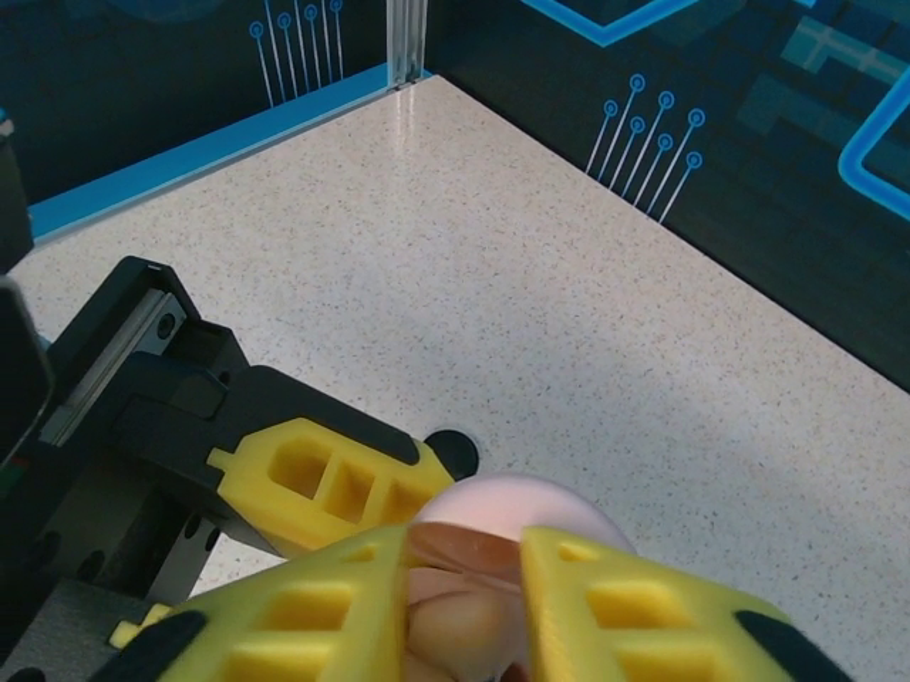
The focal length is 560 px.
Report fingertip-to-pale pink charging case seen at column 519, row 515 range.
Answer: ~0.011 meters.
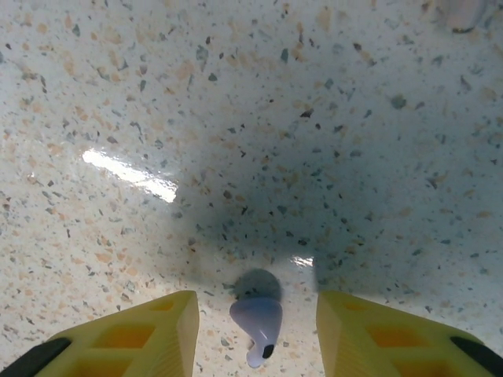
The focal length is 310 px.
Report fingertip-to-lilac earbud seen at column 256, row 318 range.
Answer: ~0.007 meters.
